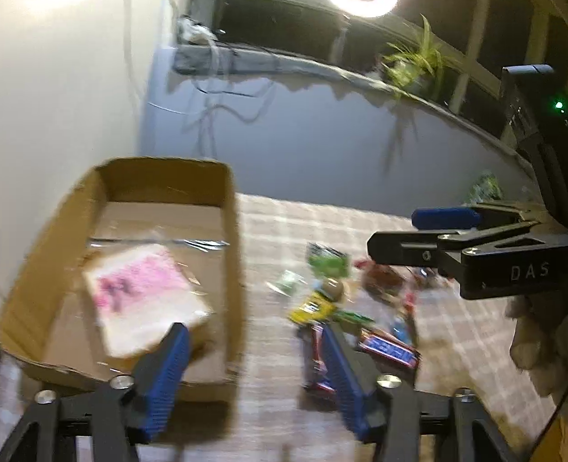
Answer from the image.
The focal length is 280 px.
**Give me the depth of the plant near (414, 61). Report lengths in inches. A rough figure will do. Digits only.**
26

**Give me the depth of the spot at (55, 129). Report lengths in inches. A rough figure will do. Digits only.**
9

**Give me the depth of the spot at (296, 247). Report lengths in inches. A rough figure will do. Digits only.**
13

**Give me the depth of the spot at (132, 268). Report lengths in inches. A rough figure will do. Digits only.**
7

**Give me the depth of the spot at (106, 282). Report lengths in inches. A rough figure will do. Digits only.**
7

